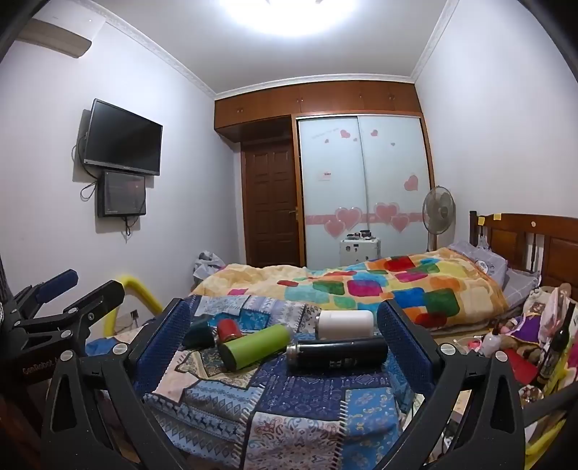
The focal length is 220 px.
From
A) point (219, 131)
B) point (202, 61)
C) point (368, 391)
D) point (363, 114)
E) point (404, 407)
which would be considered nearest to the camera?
point (404, 407)

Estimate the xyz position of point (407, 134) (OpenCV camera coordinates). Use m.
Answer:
(1.383, -1.171, 1.997)

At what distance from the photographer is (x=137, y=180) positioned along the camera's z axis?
1281 millimetres

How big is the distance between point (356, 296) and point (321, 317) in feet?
1.462

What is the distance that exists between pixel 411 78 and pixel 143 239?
10.596 feet

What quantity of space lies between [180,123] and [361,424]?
2.389 m

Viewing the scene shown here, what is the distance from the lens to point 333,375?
37.7 centimetres

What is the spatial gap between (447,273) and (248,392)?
1.042 metres

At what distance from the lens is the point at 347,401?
0.295 meters

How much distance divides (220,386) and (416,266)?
1.142 m

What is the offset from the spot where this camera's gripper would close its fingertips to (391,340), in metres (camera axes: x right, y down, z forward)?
(0.055, 0.016, -0.031)

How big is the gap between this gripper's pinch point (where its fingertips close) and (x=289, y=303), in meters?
0.714

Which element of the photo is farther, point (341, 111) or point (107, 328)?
point (341, 111)

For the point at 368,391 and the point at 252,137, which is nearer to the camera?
the point at 368,391

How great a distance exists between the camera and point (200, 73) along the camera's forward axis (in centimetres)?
181.0

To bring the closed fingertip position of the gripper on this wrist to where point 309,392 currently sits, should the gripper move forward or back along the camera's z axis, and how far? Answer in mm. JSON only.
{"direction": "forward", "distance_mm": 202}

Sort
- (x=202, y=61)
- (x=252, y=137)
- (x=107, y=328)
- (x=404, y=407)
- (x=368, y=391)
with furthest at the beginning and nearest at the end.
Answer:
1. (x=252, y=137)
2. (x=202, y=61)
3. (x=107, y=328)
4. (x=368, y=391)
5. (x=404, y=407)

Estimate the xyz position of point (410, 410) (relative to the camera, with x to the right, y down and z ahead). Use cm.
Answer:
(21.1, 28.1, 24.1)

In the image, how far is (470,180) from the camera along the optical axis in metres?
1.267

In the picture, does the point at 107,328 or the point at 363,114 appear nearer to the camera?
the point at 107,328

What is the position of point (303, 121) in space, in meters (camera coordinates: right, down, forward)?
(0.238, -1.336, 2.273)

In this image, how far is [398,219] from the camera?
7.024 ft

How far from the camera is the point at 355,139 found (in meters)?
2.160

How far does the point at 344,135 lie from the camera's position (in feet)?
7.172

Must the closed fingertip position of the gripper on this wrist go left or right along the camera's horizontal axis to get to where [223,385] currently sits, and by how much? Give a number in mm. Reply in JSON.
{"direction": "left", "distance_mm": 112}

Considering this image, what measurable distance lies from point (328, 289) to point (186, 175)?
69.50 inches

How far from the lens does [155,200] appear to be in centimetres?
156.1
